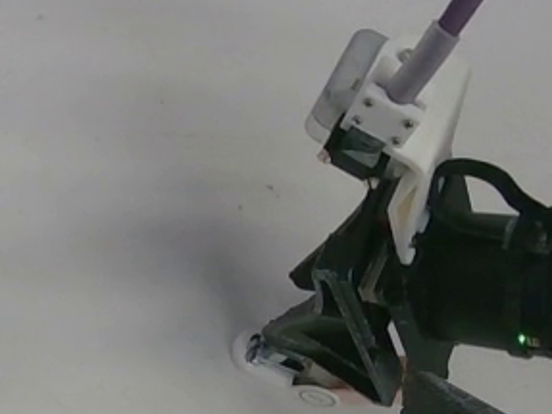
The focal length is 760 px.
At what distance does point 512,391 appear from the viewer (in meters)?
0.512

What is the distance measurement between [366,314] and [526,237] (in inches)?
2.66

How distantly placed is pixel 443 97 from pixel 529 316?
0.092m

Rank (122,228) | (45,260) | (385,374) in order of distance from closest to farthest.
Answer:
(385,374) < (45,260) < (122,228)

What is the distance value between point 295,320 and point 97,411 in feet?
0.369

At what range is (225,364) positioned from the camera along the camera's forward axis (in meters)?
0.421

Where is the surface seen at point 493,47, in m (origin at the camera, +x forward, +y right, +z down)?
(0.649, 0.172, -0.126)

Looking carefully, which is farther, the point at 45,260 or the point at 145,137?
the point at 145,137

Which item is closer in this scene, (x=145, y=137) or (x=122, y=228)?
(x=122, y=228)

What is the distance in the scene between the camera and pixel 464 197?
0.341 meters

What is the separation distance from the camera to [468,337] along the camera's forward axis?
0.318 meters

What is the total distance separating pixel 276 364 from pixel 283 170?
0.135 meters

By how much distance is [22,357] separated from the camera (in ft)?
1.209

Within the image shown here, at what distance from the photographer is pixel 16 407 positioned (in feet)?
1.170

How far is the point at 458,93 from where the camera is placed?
288 mm

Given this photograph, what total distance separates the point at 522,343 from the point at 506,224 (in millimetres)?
47

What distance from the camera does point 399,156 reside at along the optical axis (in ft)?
0.888

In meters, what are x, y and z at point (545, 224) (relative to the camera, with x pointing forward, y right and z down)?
(0.303, 0.102, 0.007)

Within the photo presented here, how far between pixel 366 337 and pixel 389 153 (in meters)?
0.093

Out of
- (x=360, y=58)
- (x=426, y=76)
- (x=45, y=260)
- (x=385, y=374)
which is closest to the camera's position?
(x=426, y=76)

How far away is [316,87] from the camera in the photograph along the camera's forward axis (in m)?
0.542

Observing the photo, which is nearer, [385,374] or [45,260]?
[385,374]

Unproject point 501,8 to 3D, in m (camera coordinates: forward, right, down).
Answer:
(0.676, 0.184, -0.162)
